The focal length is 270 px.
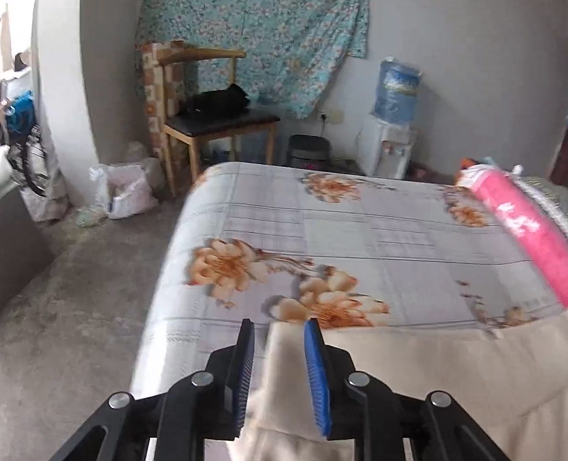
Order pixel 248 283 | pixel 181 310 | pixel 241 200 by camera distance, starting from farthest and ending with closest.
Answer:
pixel 241 200 → pixel 248 283 → pixel 181 310

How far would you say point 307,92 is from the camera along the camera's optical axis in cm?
150.2

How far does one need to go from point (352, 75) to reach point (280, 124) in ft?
1.833

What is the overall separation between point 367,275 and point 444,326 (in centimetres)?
10.9

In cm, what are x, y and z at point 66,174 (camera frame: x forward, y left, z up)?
(107.4, 113.3, 33.8)

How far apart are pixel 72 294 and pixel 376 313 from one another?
1020 millimetres

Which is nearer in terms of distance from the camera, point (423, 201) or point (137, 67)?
point (423, 201)

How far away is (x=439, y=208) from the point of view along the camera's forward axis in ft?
1.494

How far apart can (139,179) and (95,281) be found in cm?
52.1

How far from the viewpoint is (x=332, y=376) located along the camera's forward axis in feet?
0.249

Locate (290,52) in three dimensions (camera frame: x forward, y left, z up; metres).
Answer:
(1.360, -0.045, 1.063)

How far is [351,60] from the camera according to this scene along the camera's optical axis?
1405 mm

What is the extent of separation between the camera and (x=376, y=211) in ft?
1.370

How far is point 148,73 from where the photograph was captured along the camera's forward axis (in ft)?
3.827

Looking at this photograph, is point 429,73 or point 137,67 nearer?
point 137,67

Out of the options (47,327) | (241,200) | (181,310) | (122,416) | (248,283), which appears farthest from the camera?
(47,327)

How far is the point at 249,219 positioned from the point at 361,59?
157.4cm

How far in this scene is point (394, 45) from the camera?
132.7cm

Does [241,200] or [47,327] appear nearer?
[241,200]

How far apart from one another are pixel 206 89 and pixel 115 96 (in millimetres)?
543

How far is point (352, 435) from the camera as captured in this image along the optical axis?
59mm

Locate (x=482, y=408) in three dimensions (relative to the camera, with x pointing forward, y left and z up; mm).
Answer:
(135, -161, -132)

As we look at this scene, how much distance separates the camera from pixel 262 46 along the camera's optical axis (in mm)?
1325
